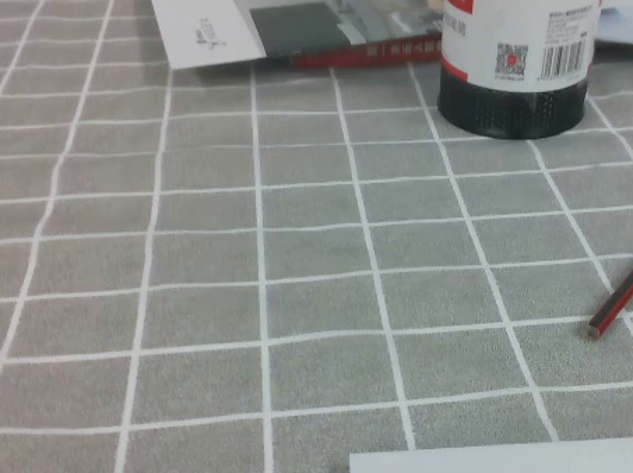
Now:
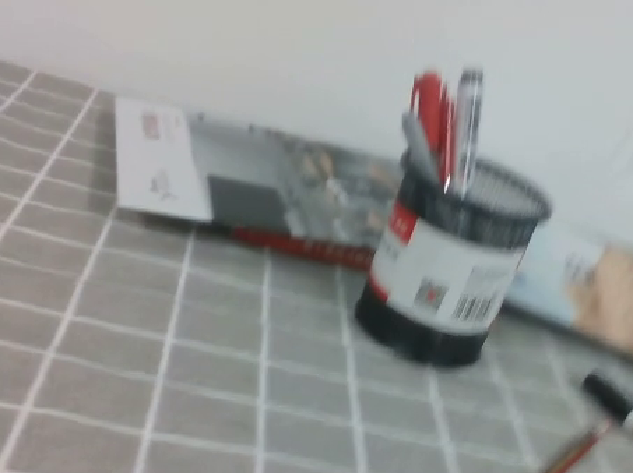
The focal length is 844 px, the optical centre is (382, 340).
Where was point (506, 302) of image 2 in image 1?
[599, 41]
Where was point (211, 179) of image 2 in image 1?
[254, 12]
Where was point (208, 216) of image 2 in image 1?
[261, 53]
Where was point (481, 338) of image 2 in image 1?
[580, 89]
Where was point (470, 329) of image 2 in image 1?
[565, 83]
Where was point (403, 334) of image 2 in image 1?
[493, 110]
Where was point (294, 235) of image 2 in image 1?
[354, 45]
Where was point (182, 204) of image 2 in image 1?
[232, 48]
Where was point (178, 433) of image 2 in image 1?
[291, 273]
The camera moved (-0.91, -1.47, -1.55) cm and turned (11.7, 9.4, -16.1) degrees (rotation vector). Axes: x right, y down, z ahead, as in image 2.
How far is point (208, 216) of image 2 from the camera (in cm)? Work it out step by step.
In image 1: (261, 53)
Lens distortion: small
Corrected for the turn = (261, 53) rotated by (-11.7, -9.4, 16.1) degrees = (187, 187)
Shift in y = 187 - 216 = -29 px
Pixels from centre = 187 - 340 = -153 px
Depth = (focal length × move down - pixels from centre × move ahead) / shift = (844 × (-1.47) - (-153) × (-1.55)) / (-29) = (-1240.68 - 237.15) / (-29) = -1477.83 / (-29) = 51.0 cm
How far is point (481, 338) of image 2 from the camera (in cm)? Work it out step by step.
In image 1: (580, 89)
Lens distortion: small
Corrected for the turn = (580, 89) rotated by (-11.7, -9.4, 16.1) degrees = (470, 312)
Shift in y = 312 - 338 = -26 px
Pixels from centre = 312 - 340 = -28 px
Depth = (focal length × move down - pixels from centre × move ahead) / shift = (844 × (-1.47) - (-28) × (-1.55)) / (-26) = (-1240.68 - 43.4) / (-26) = -1284.08 / (-26) = 49.4 cm
